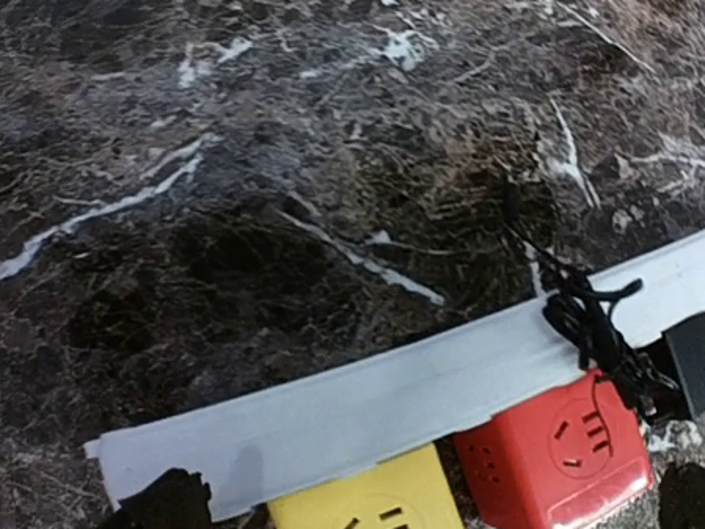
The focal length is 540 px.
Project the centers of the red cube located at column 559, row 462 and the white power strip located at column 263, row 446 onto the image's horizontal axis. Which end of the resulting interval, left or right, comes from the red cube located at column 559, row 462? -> Right.
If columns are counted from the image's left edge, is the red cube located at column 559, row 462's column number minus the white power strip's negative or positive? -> Positive.
